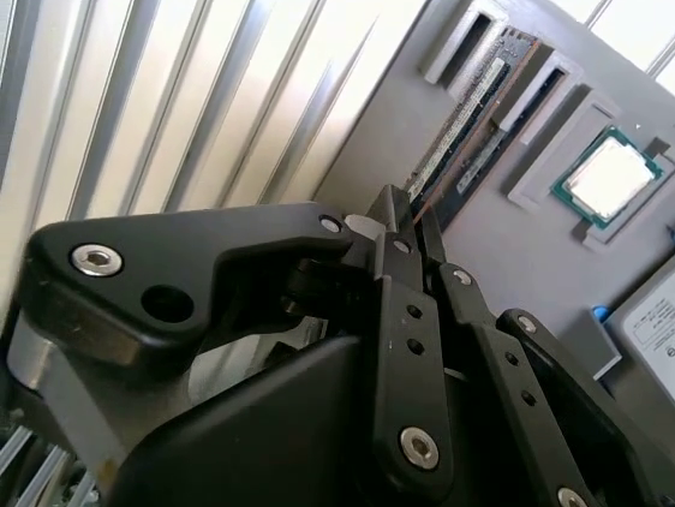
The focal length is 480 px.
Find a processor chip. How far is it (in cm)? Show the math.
Pixel: (613, 172)
Edges: (577, 211), (636, 149)
Size in the image = √((636 − 577)² + (211 − 149)²) = 86 px
Physical size ≈ 3.6 cm
Distance from the camera = focal length × physical size ÷ size in the image = 480 × 3.6 ÷ 86 = 20.1 cm
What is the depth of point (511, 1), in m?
0.187
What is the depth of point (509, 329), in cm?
11.4
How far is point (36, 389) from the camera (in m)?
0.068
